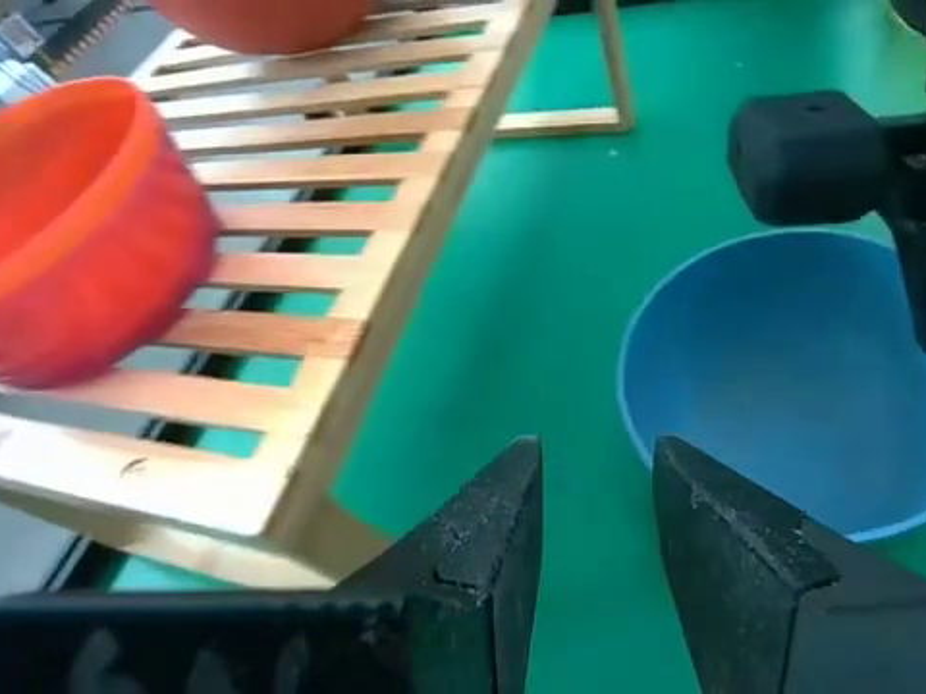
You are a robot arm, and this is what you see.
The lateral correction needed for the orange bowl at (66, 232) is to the left.
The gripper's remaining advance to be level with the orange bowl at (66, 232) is 84 millimeters.
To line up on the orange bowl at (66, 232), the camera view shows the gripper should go up.
